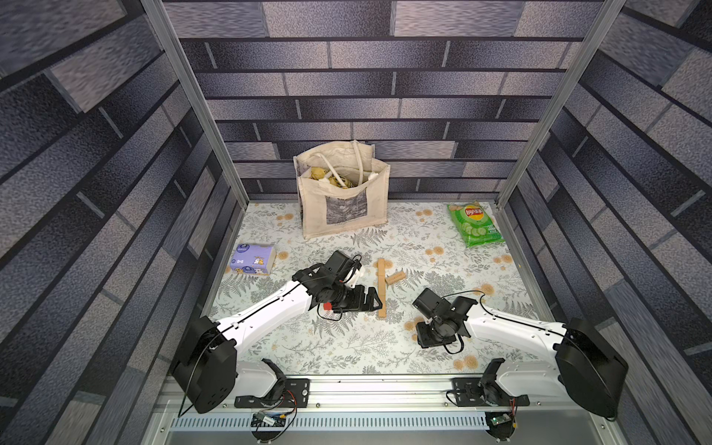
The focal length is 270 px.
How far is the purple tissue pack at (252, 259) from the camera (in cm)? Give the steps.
Actual span ~ 10.7 cm
Edge pixels: (251, 274), (254, 244)
Span in the image = sqrt((254 - 251)**2 + (274 - 244)**2) = 30 px
Depth = focal length * actual span / span in the image = 270 * 10.7 / 30 = 96.3 cm
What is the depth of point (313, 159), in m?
1.011
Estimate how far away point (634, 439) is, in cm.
66.8
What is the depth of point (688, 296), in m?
0.553
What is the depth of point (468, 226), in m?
1.067
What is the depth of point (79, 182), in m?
0.523
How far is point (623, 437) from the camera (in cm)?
69.7
